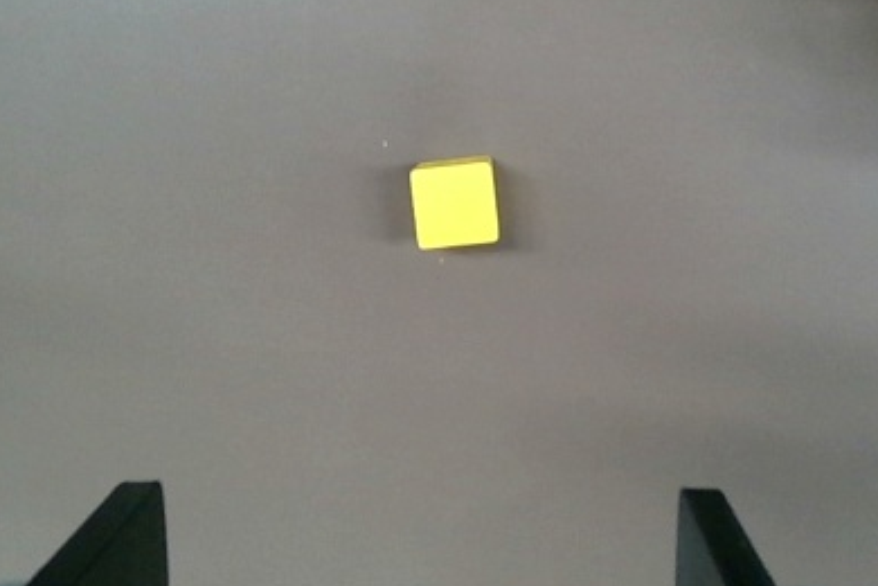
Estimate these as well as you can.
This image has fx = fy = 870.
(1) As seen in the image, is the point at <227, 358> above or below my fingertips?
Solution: Above.
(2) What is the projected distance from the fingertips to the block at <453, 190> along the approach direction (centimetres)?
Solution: Approx. 36.5 centimetres.
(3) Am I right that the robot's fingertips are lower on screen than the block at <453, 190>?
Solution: Yes.
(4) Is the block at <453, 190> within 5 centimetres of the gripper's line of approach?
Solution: Yes
